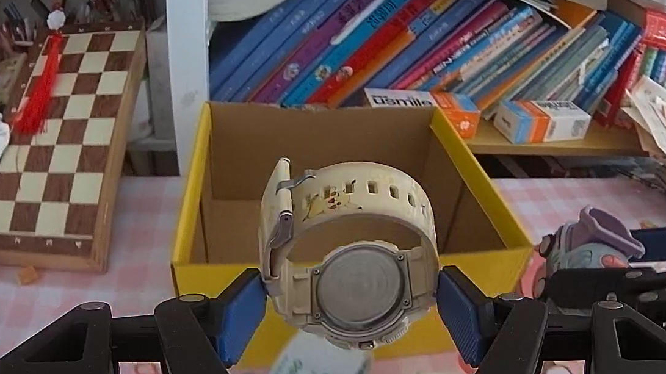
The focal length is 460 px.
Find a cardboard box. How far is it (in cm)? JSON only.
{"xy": [242, 140], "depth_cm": 44.1}
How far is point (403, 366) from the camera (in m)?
0.334
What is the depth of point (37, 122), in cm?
37.9
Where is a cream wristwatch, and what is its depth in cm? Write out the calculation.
Position in the image: (361, 297)
Endpoints: (344, 347), (353, 162)
Size in pixels = sqrt((353 - 344)^2 + (347 - 162)^2) = 185 px
True size ≈ 5.7 cm
Depth = focal length * true size / size in pixels = 460 * 5.7 / 185 = 14.2 cm
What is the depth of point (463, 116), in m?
0.564
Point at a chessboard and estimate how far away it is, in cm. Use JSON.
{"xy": [42, 212], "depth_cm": 33.8}
